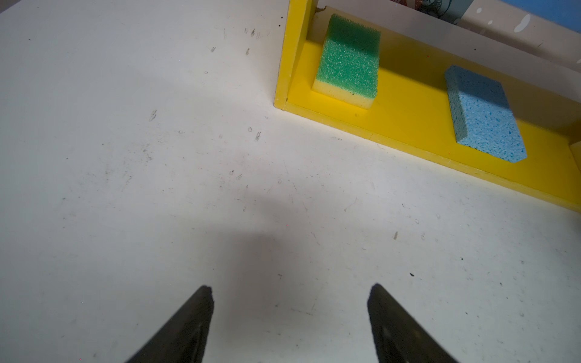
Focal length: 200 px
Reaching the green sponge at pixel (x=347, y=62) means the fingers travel 6.4 centimeters to the right, 9.2 centimeters up and 19.3 centimeters forward.
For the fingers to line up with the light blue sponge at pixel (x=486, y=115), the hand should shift 23.7 centimeters to the right.
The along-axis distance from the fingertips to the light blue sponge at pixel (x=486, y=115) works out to 18.8 centimeters.
